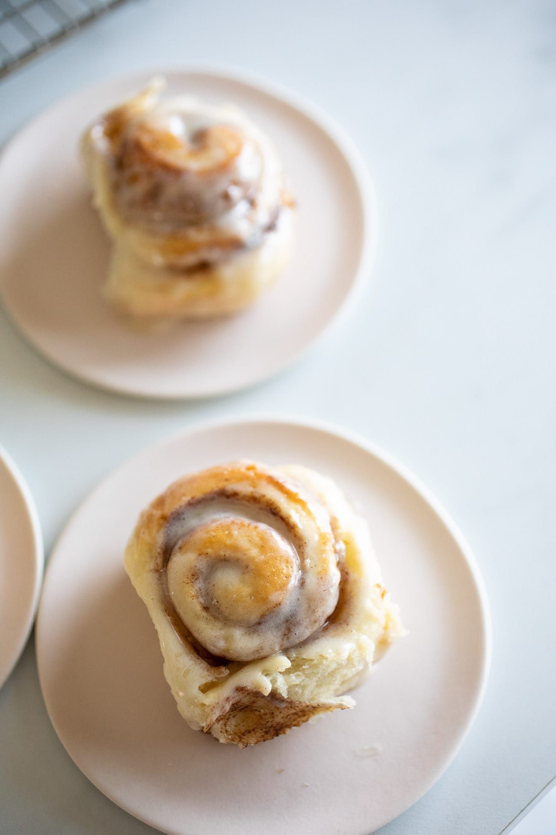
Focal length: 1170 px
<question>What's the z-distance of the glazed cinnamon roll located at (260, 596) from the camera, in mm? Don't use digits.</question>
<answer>three hundred ninety-two millimetres</answer>
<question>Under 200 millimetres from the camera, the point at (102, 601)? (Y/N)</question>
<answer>N</answer>
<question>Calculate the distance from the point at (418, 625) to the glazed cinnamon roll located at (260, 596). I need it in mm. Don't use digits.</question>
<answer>eighty-three millimetres</answer>
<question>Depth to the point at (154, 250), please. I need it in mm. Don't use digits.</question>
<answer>four hundred sixty-three millimetres</answer>
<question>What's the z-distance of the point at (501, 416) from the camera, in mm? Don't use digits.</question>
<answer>five hundred two millimetres</answer>
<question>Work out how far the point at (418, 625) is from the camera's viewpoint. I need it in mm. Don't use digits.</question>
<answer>four hundred forty-six millimetres</answer>
